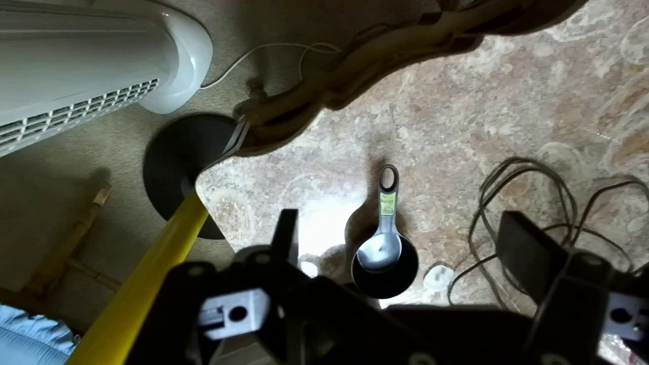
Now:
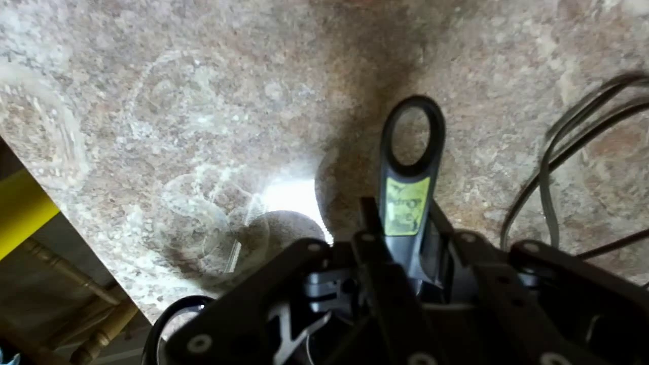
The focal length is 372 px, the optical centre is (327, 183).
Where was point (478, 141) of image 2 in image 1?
[447, 196]
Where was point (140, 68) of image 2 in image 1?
[286, 184]
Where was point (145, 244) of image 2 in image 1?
hidden
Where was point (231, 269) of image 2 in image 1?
hidden
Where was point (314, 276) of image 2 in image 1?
on the gripper
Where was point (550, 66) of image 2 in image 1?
[473, 159]
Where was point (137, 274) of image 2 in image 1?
hidden
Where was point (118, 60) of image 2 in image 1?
[276, 182]
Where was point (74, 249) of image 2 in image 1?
hidden
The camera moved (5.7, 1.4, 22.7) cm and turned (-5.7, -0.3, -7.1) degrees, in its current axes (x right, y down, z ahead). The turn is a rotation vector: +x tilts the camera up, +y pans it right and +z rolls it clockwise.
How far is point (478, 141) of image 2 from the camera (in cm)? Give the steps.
Same point in image 1: (447, 196)
Lens distortion: small
Without the rotation = (447, 196) rotated by (5.7, 0.3, 7.1) degrees = (449, 174)
Parallax in y = 174 - 141 = 33 px
Pixels from centre = 174 - 183 = -9 px
Depth = (focal length * move down - pixels from centre * move ahead) / parallax = (372 * 1.4 - (-9) * 22.7) / 33 = (520.8 - (-204.3)) / 33 = 725.1 / 33 = 22.0 cm
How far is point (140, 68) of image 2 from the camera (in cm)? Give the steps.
Same point in image 1: (286, 184)
Lens distortion: small
Without the rotation = (286, 184) rotated by (5.7, 0.3, 7.1) degrees = (290, 142)
Parallax in x = 290 - 140 = 150 px
Pixels from centre = 290 - 327 = -37 px
Depth = (focal length * move right - pixels from centre * move ahead) / parallax = (372 * 5.7 - (-37) * 22.7) / 150 = (2120.4 - (-839.9)) / 150 = 2960.3 / 150 = 19.7 cm
